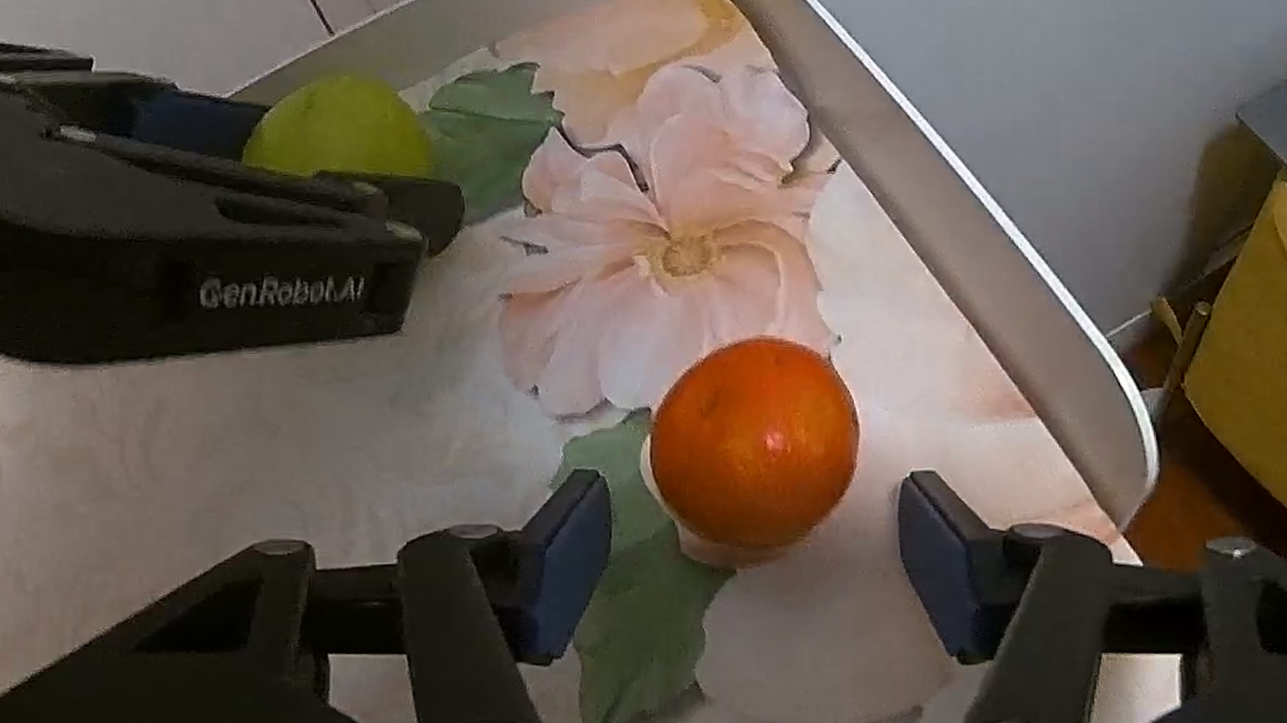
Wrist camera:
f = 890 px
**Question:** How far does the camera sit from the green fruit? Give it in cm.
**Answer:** 19.5

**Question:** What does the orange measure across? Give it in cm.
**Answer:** 3.9

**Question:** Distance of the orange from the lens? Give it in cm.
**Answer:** 15.0

